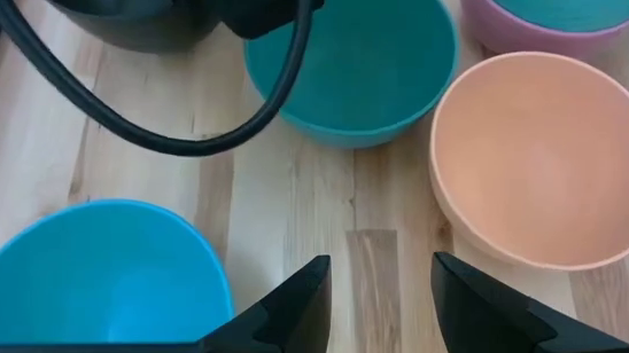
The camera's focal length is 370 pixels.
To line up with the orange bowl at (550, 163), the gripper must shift right.
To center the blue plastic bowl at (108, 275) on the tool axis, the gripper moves 0.174 m to the left and 0.077 m down.
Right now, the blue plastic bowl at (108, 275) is 0.228 m from the gripper tips.
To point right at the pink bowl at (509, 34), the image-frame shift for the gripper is up.
